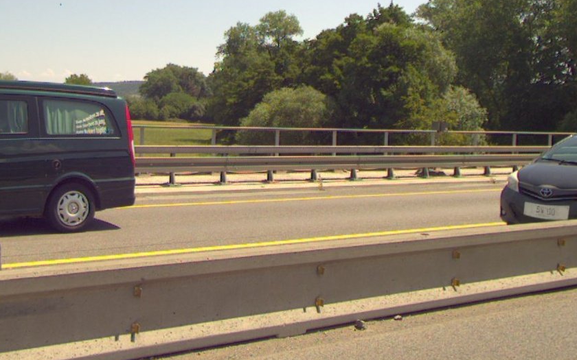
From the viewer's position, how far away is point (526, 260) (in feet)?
22.6

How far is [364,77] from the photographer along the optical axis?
74270 millimetres

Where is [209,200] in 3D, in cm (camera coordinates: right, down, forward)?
(-140, 36, 1187)

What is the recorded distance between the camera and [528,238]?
6844 millimetres

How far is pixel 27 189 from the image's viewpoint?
4.50 m

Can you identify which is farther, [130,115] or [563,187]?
[563,187]

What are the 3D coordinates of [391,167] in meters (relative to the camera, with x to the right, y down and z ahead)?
(2.77, -0.35, 19.66)

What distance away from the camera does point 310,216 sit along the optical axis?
35.4ft

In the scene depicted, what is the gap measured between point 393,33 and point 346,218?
222 ft

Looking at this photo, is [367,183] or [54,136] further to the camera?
[367,183]

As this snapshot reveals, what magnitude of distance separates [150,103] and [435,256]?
4.84 m

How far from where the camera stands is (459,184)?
55.5ft

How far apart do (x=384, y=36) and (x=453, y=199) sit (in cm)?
6389

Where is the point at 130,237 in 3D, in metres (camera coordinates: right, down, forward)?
(-1.95, 0.69, 8.21)

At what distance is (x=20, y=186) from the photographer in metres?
4.36

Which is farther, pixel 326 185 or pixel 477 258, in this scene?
pixel 326 185

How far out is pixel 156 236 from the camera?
8456 mm

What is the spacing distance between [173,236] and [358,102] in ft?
217

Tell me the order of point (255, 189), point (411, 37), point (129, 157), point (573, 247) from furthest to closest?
1. point (411, 37)
2. point (255, 189)
3. point (129, 157)
4. point (573, 247)

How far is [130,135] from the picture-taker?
9.07 m

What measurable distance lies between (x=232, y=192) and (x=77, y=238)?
18.4ft

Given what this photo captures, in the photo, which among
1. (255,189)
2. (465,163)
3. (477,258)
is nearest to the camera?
(477,258)

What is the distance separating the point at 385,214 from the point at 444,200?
2.67m
